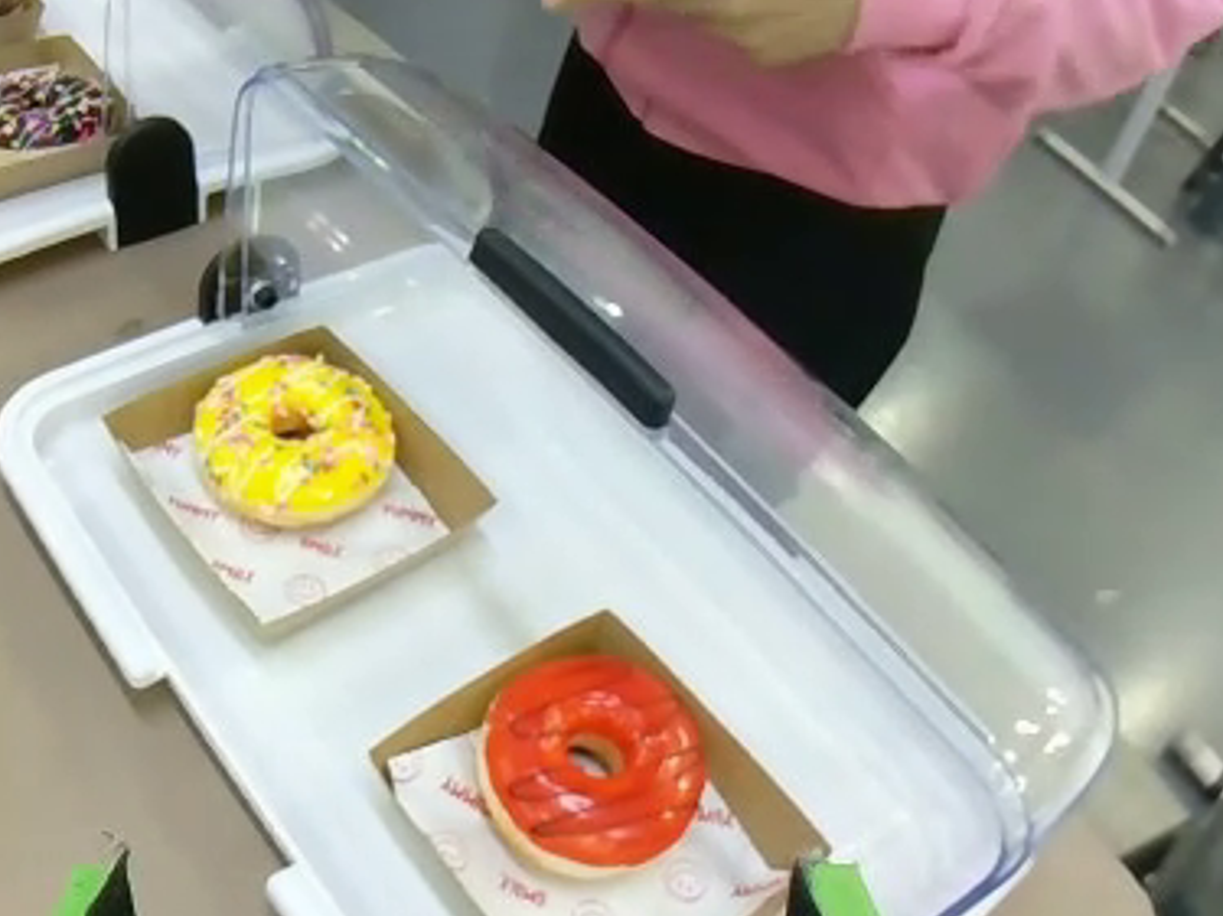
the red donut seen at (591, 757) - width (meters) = 0.09
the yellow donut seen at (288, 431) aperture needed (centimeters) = 9
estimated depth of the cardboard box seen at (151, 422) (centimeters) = 55
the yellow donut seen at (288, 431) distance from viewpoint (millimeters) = 560
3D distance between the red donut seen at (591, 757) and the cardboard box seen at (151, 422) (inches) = 10
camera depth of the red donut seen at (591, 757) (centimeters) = 47
